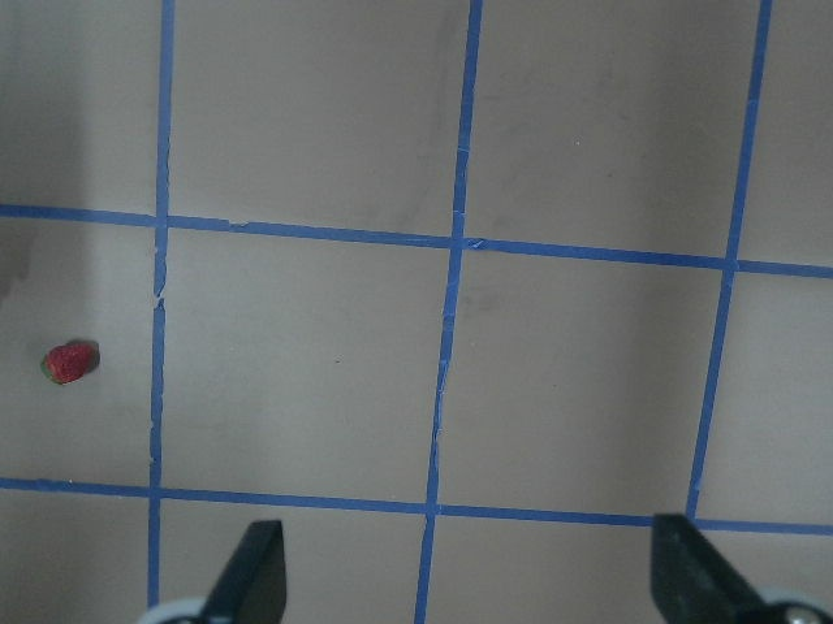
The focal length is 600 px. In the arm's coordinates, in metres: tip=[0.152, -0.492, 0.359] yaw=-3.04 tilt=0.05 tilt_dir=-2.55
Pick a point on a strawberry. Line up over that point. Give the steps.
Strawberry: at (70, 360)
Where the gripper would land: (419, 347)
Offset right in the picture ≈ -0.282 m
Offset up in the picture ≈ 0.001 m
Picture right, in the arm's axes = (cos(yaw), sin(yaw)) = (cos(-3.04), sin(-3.04)) = (-0.995, -0.101)
Picture up, in the arm's axes = (-sin(yaw), cos(yaw)) = (0.101, -0.995)
Move = offset right × picture right + offset up × picture up = -0.282 × (-0.995, -0.101) + 0.001 × (0.101, -0.995) = (0.281, 0.027) m
Goal = tip + move = (0.152, -0.492) + (0.281, 0.027) = (0.433, -0.465) m
Length of the move = √(0.281² + 0.027²) = 0.282 m
Lined up before moving (within 0.02 m)? 0.282 ≥ 0.02, so no
